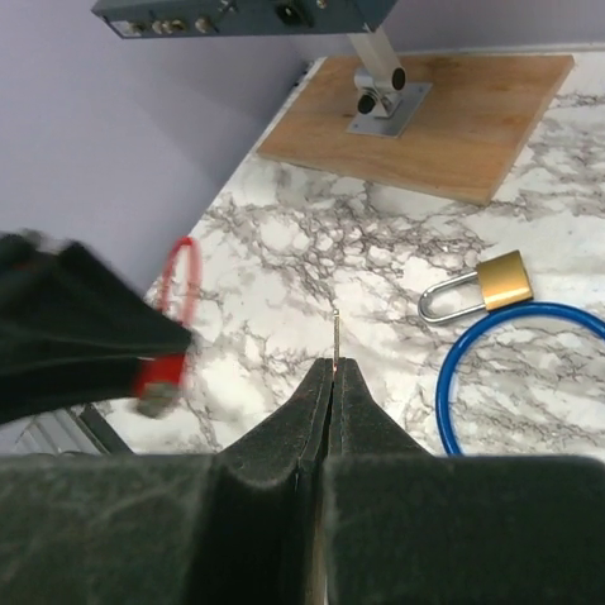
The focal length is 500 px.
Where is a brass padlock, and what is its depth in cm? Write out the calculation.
Position in the image: (501, 276)
Edges: (418, 310), (527, 273)
Span in the image = √((527 - 418)² + (310 - 273)²) = 115 px
Actual span ≈ 11.7 cm
Distance = focal length × actual span / span in the image = 500 × 11.7 / 115 = 50.9 cm
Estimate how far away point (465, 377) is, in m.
0.472
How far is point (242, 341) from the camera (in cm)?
64.4
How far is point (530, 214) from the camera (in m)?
0.524
